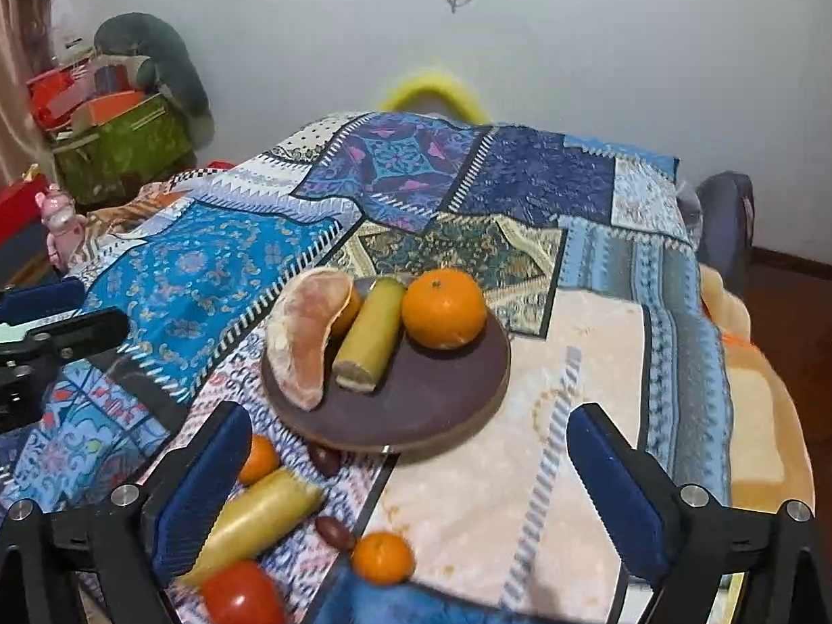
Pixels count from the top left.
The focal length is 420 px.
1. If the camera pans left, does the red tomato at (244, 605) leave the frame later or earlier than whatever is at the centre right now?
later
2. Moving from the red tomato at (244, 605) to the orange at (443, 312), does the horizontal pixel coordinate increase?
yes
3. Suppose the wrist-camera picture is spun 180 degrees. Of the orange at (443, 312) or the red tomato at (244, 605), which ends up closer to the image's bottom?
the orange
